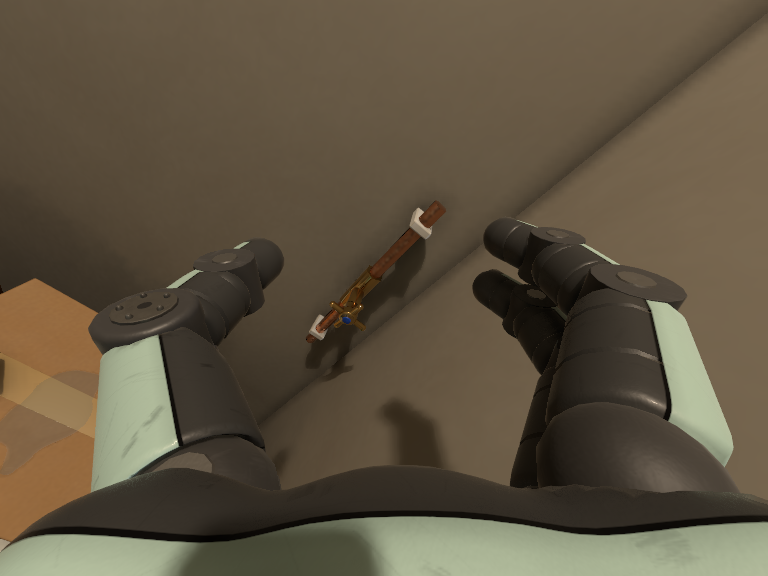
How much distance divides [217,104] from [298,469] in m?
0.595

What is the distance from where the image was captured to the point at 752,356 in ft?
0.439

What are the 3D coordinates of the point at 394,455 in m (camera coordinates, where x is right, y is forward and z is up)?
(0.012, 0.304, -0.183)

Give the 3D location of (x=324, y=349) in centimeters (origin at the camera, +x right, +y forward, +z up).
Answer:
(-14.6, 68.2, -15.1)

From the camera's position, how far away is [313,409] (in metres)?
0.627

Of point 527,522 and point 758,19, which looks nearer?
point 527,522

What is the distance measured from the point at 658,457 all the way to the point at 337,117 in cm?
42.9

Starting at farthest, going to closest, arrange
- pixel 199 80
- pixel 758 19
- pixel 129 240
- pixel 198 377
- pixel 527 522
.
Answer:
pixel 129 240 → pixel 199 80 → pixel 758 19 → pixel 198 377 → pixel 527 522

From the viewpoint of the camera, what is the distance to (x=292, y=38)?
330 millimetres

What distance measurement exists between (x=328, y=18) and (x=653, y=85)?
360mm

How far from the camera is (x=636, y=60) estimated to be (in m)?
0.286

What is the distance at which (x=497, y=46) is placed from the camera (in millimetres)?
300

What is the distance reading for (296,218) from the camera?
476 millimetres

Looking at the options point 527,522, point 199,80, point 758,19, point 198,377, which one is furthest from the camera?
point 199,80

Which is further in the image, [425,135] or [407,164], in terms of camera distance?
[407,164]

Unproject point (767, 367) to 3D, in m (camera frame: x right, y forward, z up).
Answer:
(0.177, 0.128, -0.037)

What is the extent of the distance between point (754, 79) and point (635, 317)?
1.099ft

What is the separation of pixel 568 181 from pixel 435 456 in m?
0.355

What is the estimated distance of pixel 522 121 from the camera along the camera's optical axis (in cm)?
33.5

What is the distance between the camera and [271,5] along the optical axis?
316 mm

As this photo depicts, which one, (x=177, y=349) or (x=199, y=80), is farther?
(x=199, y=80)

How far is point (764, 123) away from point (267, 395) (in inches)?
41.13

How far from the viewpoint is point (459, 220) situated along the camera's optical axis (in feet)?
1.388
